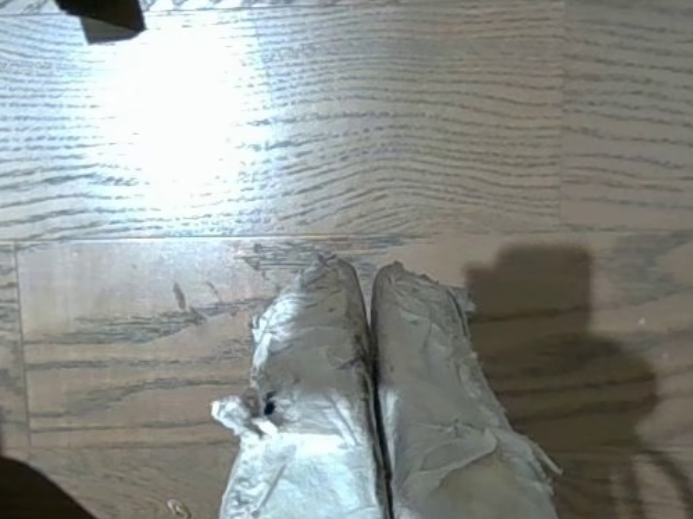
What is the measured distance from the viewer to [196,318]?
1.793 ft

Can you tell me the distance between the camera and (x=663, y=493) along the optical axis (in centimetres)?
56.7

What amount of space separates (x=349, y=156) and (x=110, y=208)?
5.79 inches

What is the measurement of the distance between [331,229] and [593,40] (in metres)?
0.185

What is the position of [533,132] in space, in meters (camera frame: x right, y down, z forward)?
(0.108, -0.073, 0.542)

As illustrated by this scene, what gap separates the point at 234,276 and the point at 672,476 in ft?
0.994

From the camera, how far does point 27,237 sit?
538 mm

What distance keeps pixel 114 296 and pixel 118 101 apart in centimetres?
11.6

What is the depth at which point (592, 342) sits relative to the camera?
21.82 inches

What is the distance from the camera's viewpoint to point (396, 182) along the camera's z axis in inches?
21.35

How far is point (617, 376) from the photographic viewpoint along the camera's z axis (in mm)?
557

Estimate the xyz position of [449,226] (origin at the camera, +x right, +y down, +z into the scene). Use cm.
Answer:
(6.0, -1.8, 54.5)

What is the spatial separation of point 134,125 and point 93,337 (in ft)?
0.433

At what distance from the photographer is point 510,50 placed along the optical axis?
537 mm

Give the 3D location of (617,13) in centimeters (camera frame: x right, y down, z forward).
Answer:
(15.3, -13.9, 53.7)

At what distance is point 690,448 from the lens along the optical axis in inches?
22.19

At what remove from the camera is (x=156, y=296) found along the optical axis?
544mm

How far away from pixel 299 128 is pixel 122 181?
11.0cm
